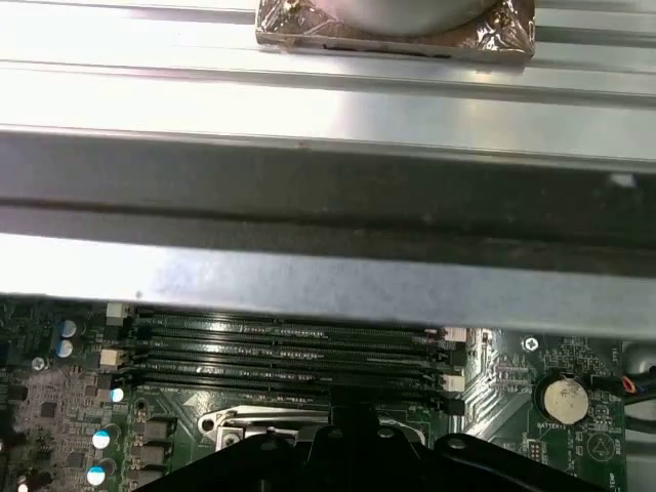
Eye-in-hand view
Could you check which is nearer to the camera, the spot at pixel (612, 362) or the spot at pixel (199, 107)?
the spot at pixel (612, 362)
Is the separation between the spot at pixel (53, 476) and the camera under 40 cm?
yep
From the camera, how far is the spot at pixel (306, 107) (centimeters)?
approximately 23.4 cm
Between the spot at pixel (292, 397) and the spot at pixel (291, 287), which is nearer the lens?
the spot at pixel (291, 287)
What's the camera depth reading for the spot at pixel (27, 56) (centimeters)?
approximately 23.7 cm
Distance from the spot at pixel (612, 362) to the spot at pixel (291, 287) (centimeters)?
approximately 20.3 cm
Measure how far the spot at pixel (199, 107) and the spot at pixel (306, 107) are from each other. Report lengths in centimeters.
approximately 6.2 cm
